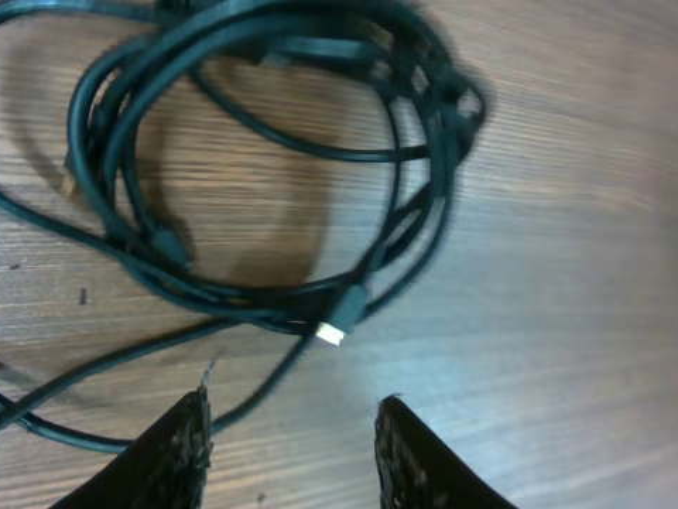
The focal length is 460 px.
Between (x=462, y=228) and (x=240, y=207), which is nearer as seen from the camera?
(x=240, y=207)

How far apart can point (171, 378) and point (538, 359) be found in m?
0.25

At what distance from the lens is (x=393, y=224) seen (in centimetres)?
21.3

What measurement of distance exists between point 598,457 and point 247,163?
397 millimetres

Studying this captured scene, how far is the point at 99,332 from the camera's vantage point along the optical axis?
17.9 cm

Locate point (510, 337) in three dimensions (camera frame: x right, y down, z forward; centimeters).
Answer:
(11.0, 5.3, 30.5)

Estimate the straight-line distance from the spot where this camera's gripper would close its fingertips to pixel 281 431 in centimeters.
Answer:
15.5

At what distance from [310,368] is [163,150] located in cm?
12.8

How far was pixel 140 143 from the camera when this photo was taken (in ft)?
0.55

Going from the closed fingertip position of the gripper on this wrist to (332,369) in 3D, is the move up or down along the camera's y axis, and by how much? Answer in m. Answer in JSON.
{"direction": "down", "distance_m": 0.027}

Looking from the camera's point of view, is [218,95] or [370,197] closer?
[218,95]

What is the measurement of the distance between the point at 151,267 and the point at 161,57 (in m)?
0.08

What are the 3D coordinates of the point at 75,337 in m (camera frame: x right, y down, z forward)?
(-0.106, 0.033, 0.175)

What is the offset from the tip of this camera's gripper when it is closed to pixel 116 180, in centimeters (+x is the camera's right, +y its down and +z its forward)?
(-6.9, -6.0, 6.0)

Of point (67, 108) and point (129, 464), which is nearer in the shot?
point (129, 464)

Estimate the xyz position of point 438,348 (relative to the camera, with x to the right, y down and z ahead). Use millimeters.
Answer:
(58, 55, 276)

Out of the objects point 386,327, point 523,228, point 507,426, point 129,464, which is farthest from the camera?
point 507,426

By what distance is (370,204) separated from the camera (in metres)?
0.23

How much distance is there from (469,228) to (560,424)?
7.91 inches

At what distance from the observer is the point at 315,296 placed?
8.21 inches

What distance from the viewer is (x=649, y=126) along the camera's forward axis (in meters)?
0.32

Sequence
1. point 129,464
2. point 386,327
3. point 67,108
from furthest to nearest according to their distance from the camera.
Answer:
point 386,327 > point 67,108 > point 129,464

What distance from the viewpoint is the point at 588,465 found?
0.40m

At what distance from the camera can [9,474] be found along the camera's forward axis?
176 mm

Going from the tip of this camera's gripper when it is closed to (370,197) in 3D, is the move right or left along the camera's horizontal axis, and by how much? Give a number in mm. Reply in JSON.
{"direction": "right", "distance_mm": 24}

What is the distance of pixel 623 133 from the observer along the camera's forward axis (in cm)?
30.4

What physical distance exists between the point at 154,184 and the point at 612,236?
0.988ft
